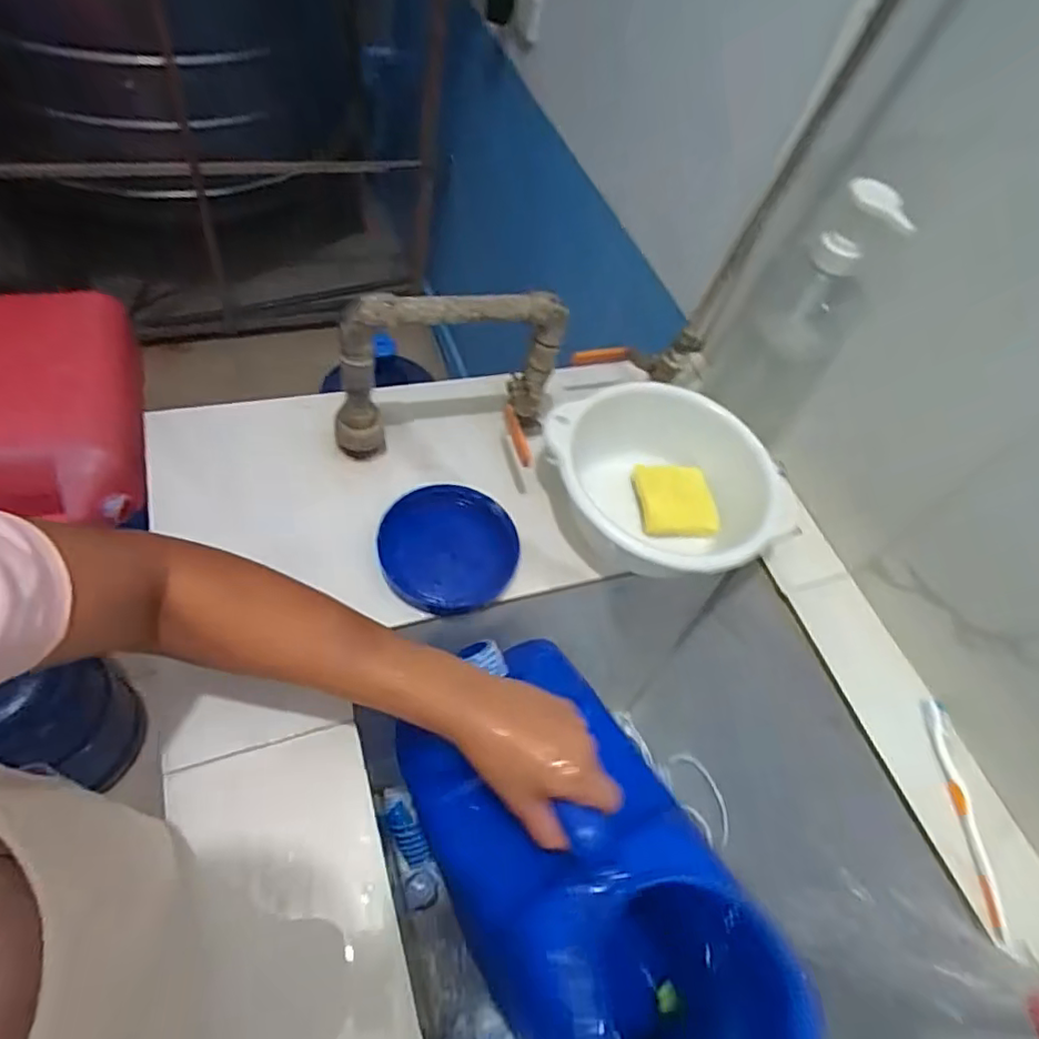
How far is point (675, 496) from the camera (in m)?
0.619
